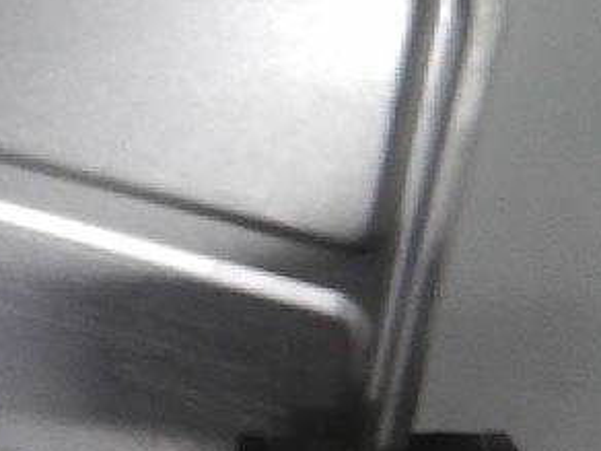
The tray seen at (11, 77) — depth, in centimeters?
13.0 cm
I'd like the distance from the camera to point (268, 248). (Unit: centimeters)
12.8 cm
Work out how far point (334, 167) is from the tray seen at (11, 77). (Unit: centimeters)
4.2 cm
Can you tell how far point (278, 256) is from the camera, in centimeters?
12.8 cm
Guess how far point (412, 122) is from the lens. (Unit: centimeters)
12.0 cm
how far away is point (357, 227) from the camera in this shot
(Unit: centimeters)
12.6 cm
